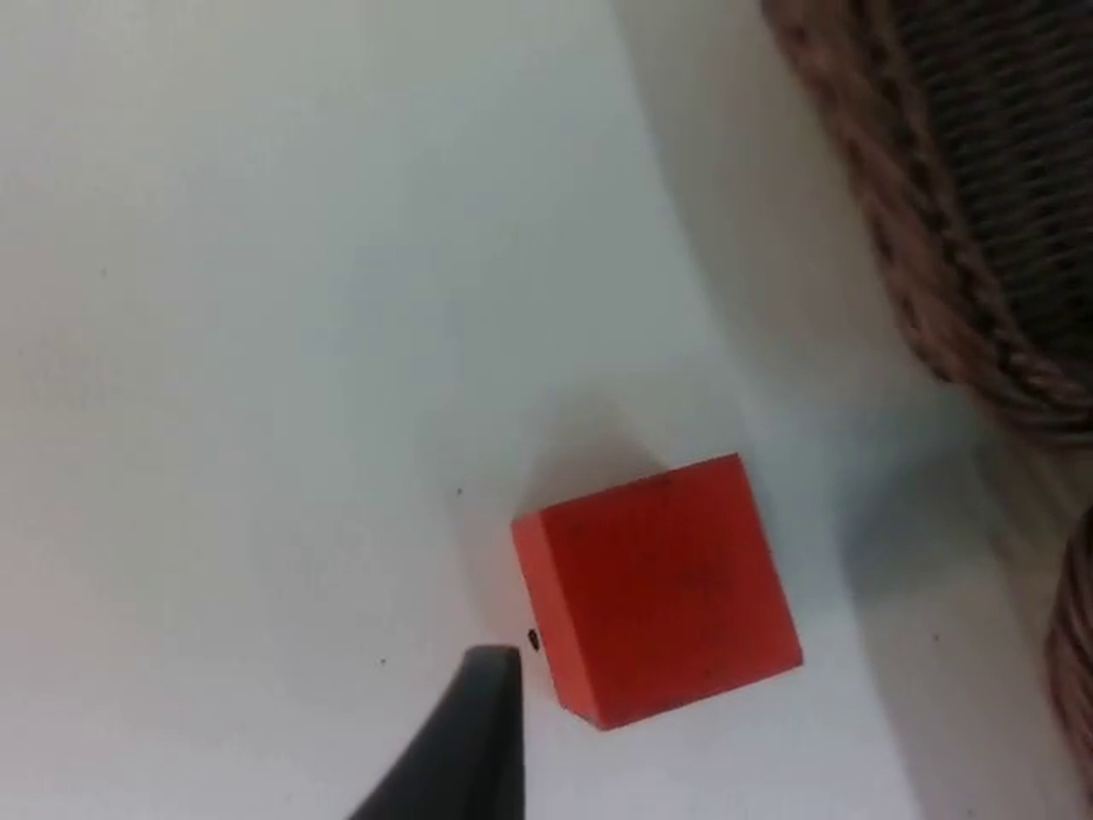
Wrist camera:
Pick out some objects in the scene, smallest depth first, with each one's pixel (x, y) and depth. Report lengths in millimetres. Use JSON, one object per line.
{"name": "red cube", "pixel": [651, 595], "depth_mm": 228}
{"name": "brown wicker basket", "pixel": [962, 130], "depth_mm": 301}

